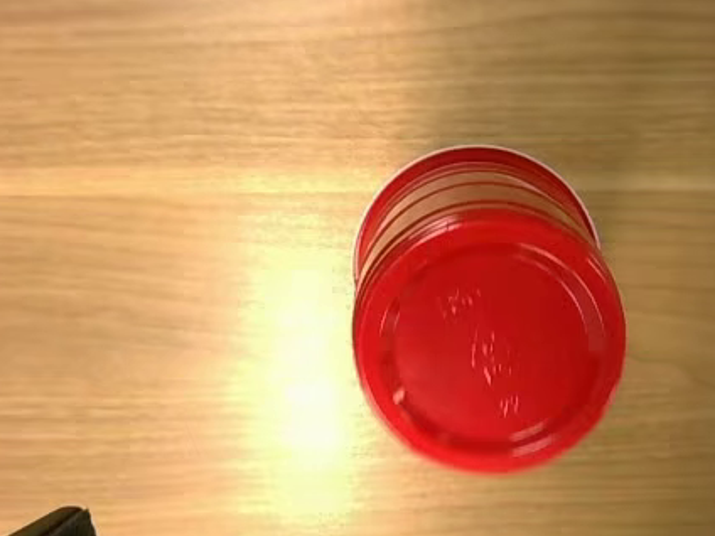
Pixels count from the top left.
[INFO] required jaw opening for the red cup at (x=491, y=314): 6 centimeters
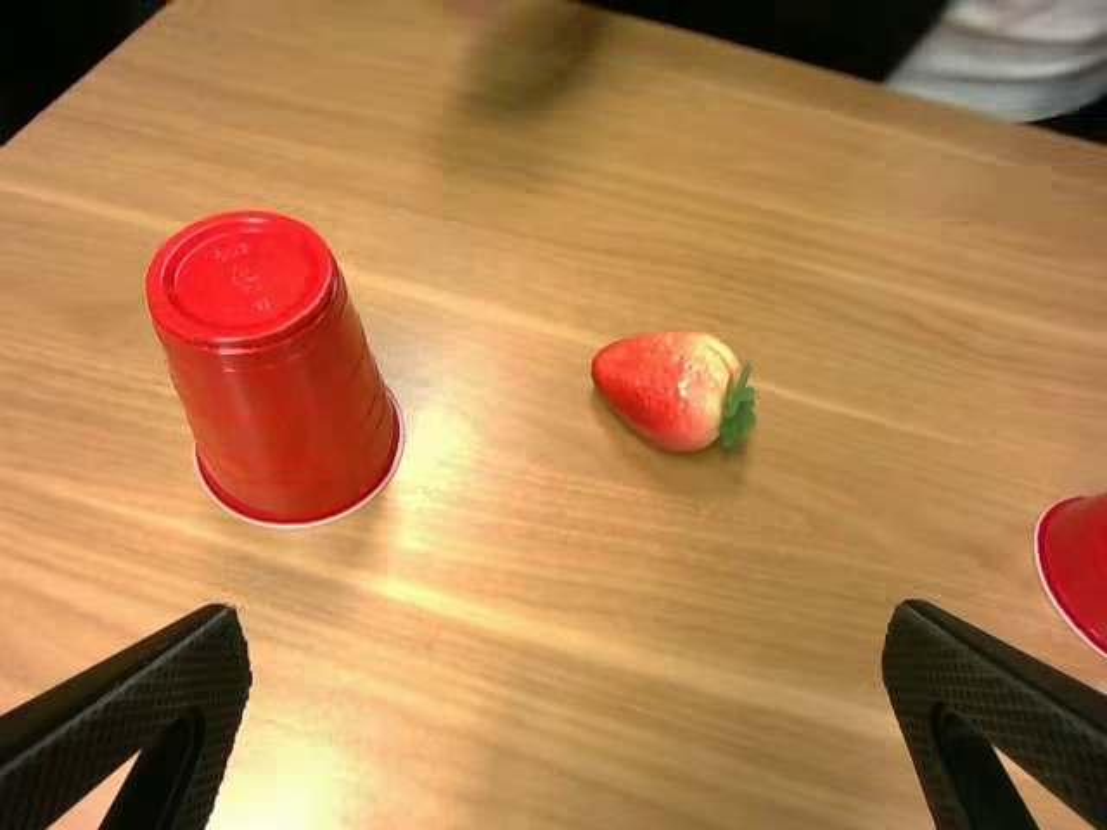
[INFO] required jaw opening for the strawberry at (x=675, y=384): 7 centimeters
